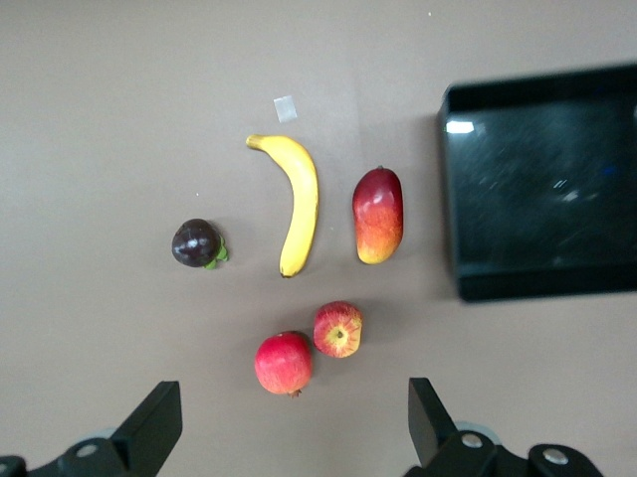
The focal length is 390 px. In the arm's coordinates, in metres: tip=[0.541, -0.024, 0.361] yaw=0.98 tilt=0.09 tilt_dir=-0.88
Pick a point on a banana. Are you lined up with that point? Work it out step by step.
Banana: pixel (284, 149)
Spot straight below the gripper: (320, 242)
Error right in the image ≈ -0.041 m
Error up in the image ≈ 0.123 m
Image right, in the arm's axes = (cos(yaw), sin(yaw)) = (cos(0.98), sin(0.98)) = (0.557, 0.830)
Image up, in the arm's axes = (-sin(yaw), cos(yaw)) = (-0.830, 0.557)
Move = error right × image right + error up × image up = -0.041 × (0.557, 0.830) + 0.123 × (-0.830, 0.557) = (-0.125, 0.034) m
Target = tip + move = (0.541, -0.024) + (-0.125, 0.034) = (0.416, 0.010) m
Length of the move = √((-0.125)² + 0.034²) = 0.130 m
Lined up (within 0.02 m)? 0.130 ≥ 0.02, so no
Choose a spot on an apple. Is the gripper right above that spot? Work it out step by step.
Apple: pixel (336, 318)
Spot straight below the gripper: (320, 242)
Error right in the image ≈ 0.020 m
Error up in the image ≈ -0.088 m
Image right, in the arm's axes = (cos(yaw), sin(yaw)) = (cos(0.98), sin(0.98)) = (0.557, 0.830)
Image up, in the arm's axes = (-sin(yaw), cos(yaw)) = (-0.830, 0.557)
Move = error right × image right + error up × image up = 0.020 × (0.557, 0.830) + (-0.088) × (-0.830, 0.557) = (0.084, -0.032) m
Target = tip + move = (0.541, -0.024) + (0.084, -0.032) = (0.625, -0.056) m
Length of the move = √(0.084² + (-0.032)²) = 0.090 m
Lined up (within 0.02 m)? 0.090 ≥ 0.02, so no
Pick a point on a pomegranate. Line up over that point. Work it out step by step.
Pomegranate: pixel (284, 357)
Spot straight below the gripper: (320, 242)
Error right in the image ≈ -0.048 m
Error up in the image ≈ -0.135 m
Image right, in the arm's axes = (cos(yaw), sin(yaw)) = (cos(0.98), sin(0.98)) = (0.557, 0.830)
Image up, in the arm's axes = (-sin(yaw), cos(yaw)) = (-0.830, 0.557)
Move = error right × image right + error up × image up = -0.048 × (0.557, 0.830) + (-0.135) × (-0.830, 0.557) = (0.085, -0.115) m
Target = tip + move = (0.541, -0.024) + (0.085, -0.115) = (0.626, -0.139) m
Length of the move = √(0.085² + (-0.115)²) = 0.143 m
Lined up to begin with (within 0.02 m)? 0.143 ≥ 0.02, so no
